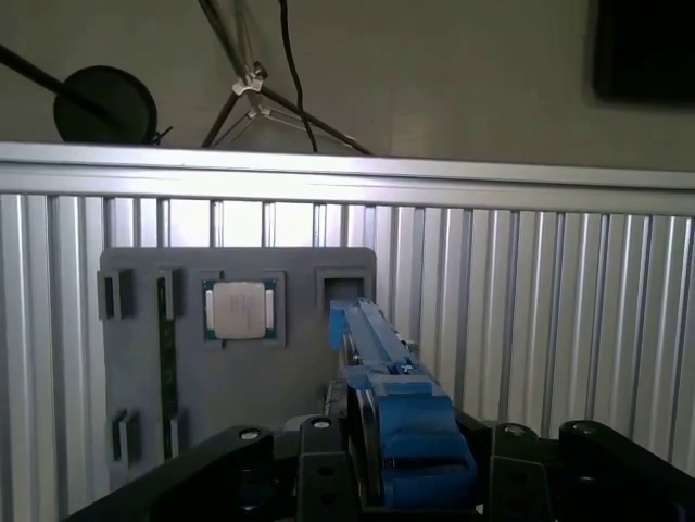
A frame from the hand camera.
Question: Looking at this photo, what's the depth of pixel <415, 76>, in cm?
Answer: roughly 116.6 centimeters

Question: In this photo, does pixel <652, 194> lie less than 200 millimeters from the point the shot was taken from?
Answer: nope

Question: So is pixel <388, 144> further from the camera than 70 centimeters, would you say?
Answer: yep

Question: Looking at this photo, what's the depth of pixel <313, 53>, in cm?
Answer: roughly 113.8 centimeters

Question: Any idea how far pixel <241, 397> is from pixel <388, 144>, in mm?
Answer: roughly 958 millimeters

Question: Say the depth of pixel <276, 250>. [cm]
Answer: roughly 32.9 centimeters

